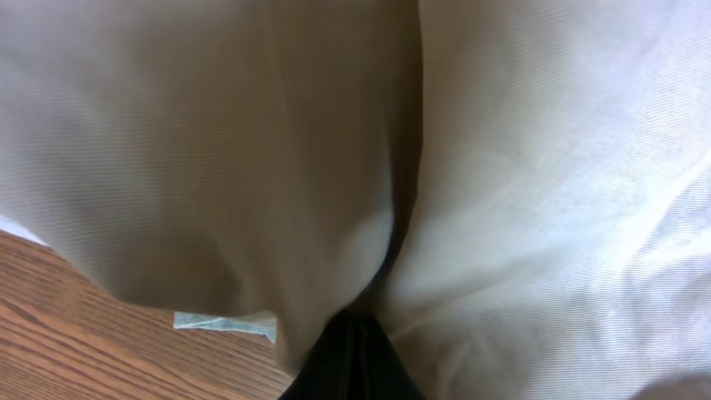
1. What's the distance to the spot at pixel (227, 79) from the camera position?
0.161 metres.
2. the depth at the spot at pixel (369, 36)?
0.153 metres.
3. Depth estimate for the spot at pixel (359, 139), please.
0.154 metres.
